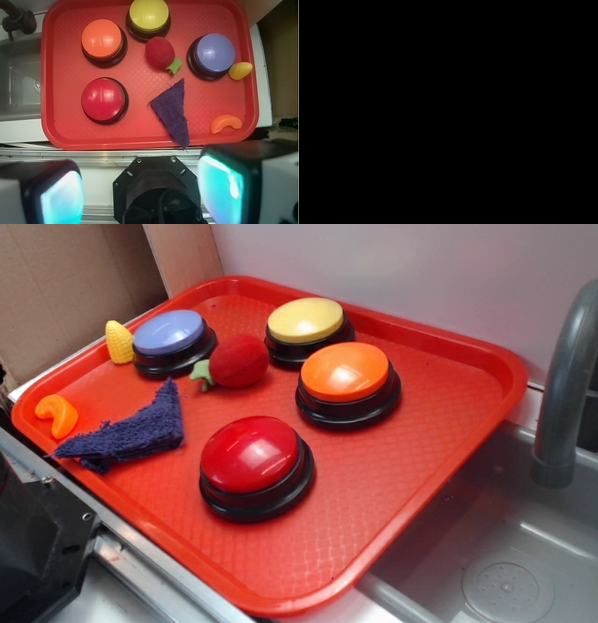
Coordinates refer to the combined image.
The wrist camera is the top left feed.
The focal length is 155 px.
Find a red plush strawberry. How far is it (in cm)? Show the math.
Position in the image: (160, 52)
Opposite edges: (149, 41), (176, 72)
Span in pixels = √((176 - 149)² + (72 - 41)²) = 41 px
True span ≈ 7.2 cm
Distance = focal length · true span / span in pixels = 155 · 7.2 / 41 = 27.2 cm
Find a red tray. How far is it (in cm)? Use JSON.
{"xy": [56, 133], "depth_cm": 28.6}
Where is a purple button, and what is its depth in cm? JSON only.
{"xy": [214, 55], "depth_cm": 26.2}
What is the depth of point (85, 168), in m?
0.283
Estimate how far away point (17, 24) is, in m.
0.273
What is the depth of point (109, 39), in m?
0.262
